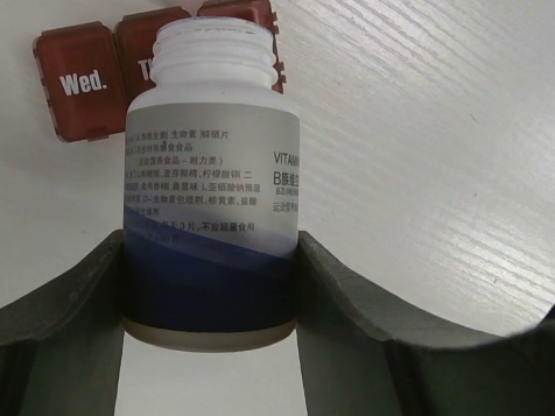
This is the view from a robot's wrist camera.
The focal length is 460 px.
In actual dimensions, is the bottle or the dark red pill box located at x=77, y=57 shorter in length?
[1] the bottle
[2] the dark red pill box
[2] the dark red pill box
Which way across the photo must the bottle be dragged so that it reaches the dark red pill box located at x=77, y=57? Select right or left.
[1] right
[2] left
[2] left
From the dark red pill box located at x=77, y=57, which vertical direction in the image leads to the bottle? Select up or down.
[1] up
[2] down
[2] down
